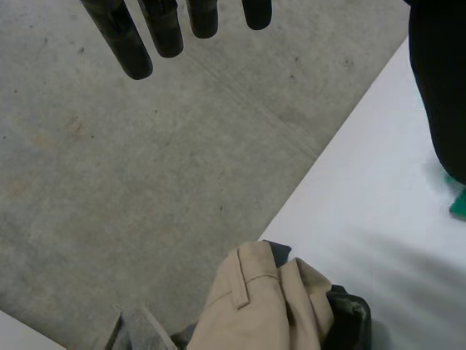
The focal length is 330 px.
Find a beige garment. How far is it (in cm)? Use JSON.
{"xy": [261, 307], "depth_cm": 25.2}
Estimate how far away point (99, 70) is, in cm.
60.5
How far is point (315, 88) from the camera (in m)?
0.71
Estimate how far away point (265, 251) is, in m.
0.30
